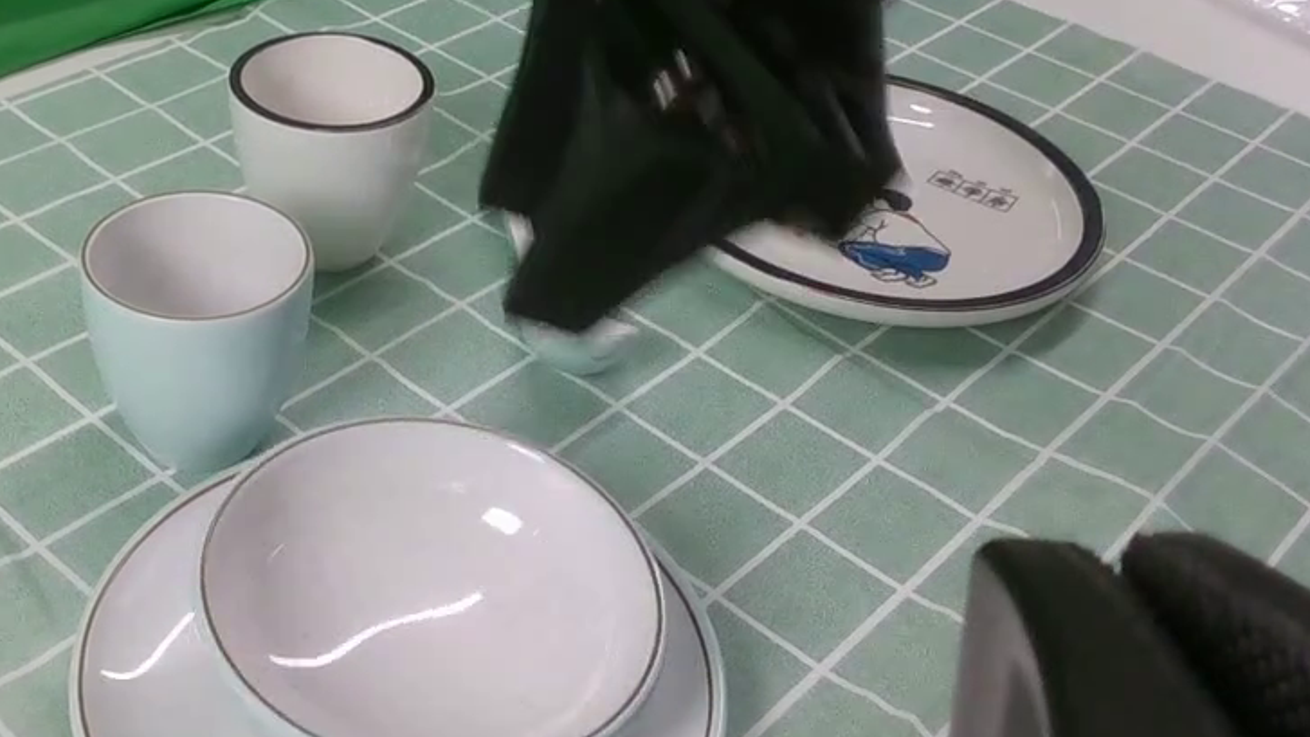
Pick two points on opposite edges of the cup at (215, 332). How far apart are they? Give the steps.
Physical size ~ 6.7 cm
Edges: (89, 332), (305, 332)
Apparent size = 305 - 89 = 216 px
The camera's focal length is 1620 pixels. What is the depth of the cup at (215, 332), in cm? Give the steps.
Distance = focal length * physical size / apparent size = 1620 * 6.7 / 216 = 50.2 cm
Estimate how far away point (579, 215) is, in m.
0.332
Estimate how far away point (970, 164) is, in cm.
73.1
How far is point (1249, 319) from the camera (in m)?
0.660
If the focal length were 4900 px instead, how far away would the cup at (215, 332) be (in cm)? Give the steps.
Distance = focal length * physical size / apparent size = 4900 * 6.7 / 216 = 152.0 cm
